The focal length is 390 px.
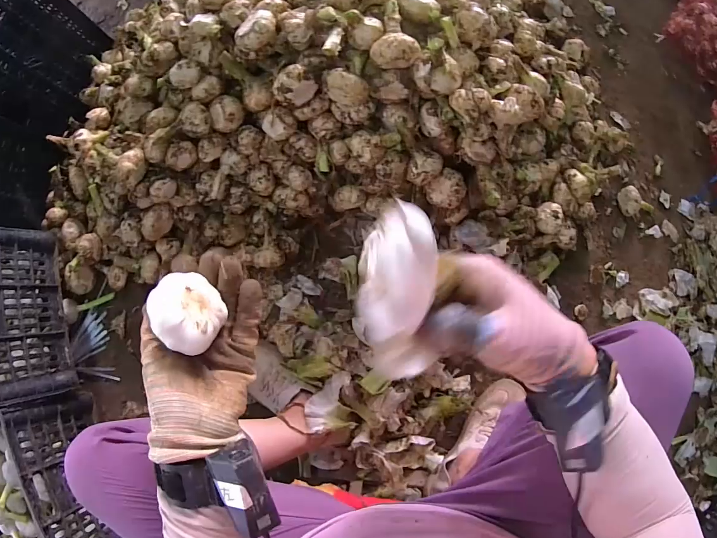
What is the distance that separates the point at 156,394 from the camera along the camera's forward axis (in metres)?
0.23

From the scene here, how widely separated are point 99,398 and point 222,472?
535 mm

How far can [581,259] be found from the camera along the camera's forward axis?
1.958ft

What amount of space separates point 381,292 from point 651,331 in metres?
0.27

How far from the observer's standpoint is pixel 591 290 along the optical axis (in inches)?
23.39

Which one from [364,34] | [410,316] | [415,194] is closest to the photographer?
[410,316]

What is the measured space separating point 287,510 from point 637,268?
710mm

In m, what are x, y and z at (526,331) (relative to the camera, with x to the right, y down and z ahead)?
(0.099, 0.035, 0.211)

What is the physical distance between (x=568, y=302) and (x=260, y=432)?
0.54 meters

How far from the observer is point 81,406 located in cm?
51.1

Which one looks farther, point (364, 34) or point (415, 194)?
point (415, 194)

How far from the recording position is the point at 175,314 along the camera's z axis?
241 mm

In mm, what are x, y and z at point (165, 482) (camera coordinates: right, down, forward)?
(-138, 146, 219)

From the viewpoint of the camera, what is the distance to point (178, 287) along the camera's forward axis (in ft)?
0.82

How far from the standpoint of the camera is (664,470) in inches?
7.79

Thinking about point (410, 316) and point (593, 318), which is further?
point (593, 318)

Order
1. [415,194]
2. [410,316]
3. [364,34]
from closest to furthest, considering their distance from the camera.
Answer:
1. [410,316]
2. [364,34]
3. [415,194]

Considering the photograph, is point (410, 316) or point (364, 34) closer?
point (410, 316)

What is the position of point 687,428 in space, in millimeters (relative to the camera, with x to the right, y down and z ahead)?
(701, 307, 548)

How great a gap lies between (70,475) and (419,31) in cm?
70.5

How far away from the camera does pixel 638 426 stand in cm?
21.0

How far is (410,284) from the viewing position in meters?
0.19

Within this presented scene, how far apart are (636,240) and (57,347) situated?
105.3 cm
